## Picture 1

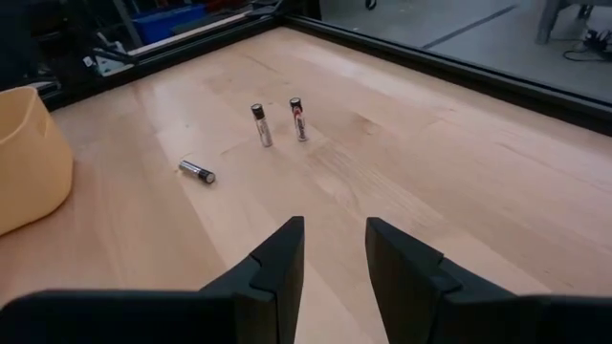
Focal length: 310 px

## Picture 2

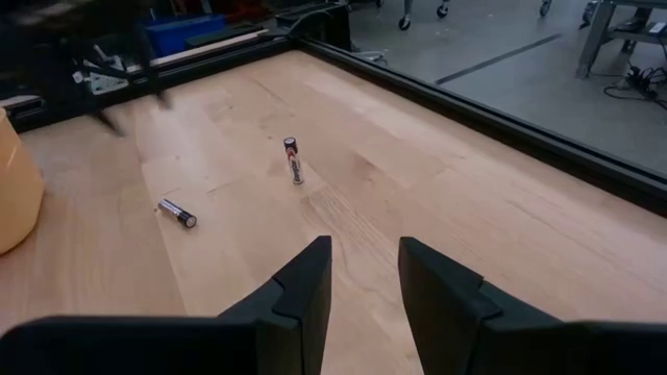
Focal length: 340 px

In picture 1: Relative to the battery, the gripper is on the right.
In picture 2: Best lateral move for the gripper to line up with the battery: left.
